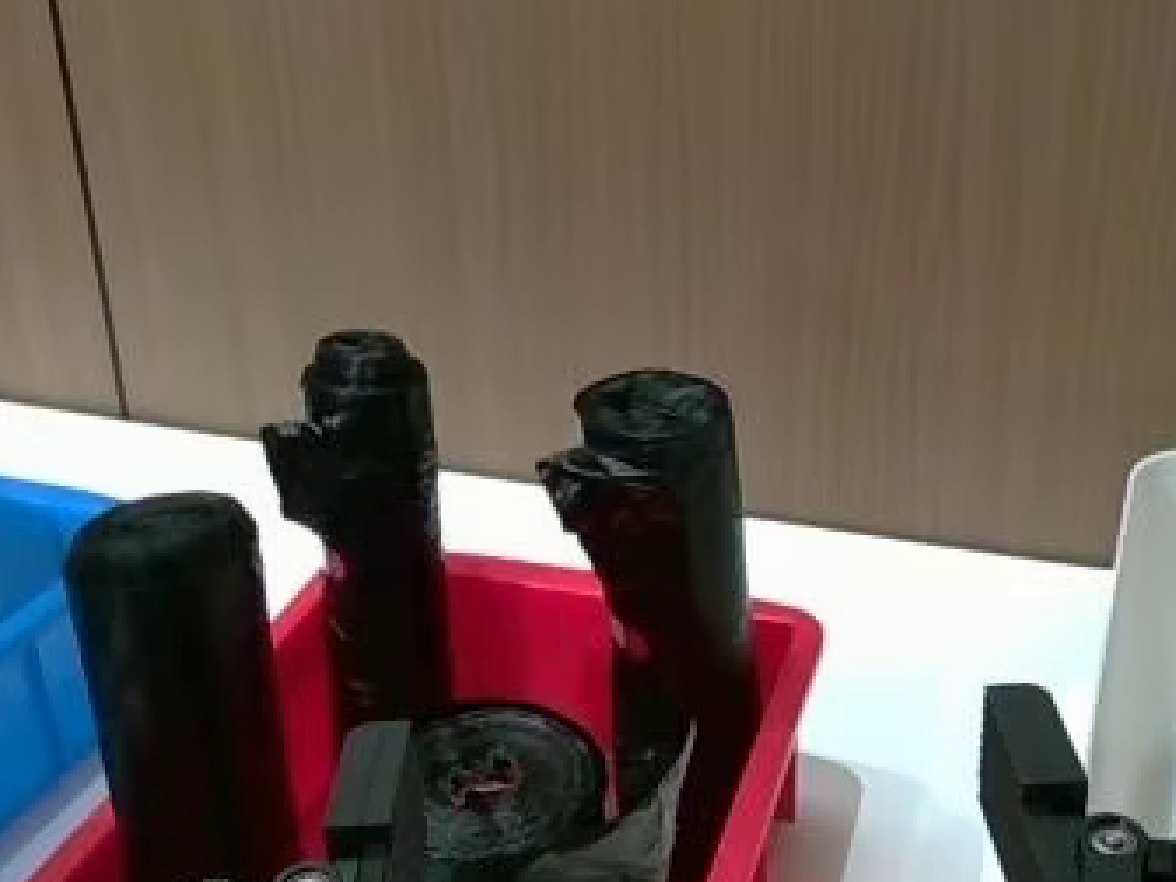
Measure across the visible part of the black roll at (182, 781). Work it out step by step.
Actual span ≈ 4.2 cm
Endpoints: (111, 791), (285, 768)
Span in the image = √((285 - 111)² + (791 - 768)²) = 176 px
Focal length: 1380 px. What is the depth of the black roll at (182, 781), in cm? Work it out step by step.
Distance from the camera = focal length · actual span / span in the image = 1380 · 4.2 / 176 = 32.9 cm
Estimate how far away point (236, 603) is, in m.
0.329
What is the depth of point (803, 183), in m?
0.595
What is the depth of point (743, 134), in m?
0.595
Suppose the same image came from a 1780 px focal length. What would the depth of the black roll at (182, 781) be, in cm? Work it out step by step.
Distance from the camera = focal length · actual span / span in the image = 1780 · 4.2 / 176 = 42.5 cm
